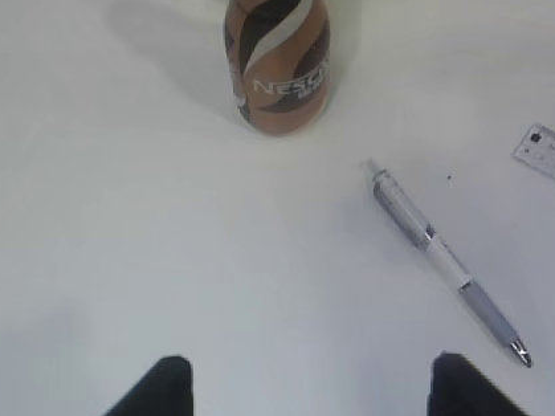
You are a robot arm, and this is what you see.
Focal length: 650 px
The depth of the spot at x=523, y=244 is 14.9 inches.
The estimated depth of the spot at x=461, y=274 from the camera is 14.4 inches.
Straight-line distance, the spot at x=292, y=334 to the spot at x=114, y=206: 5.2 inches.
From the viewpoint of this photo, the spot at x=305, y=200 is 15.5 inches away.
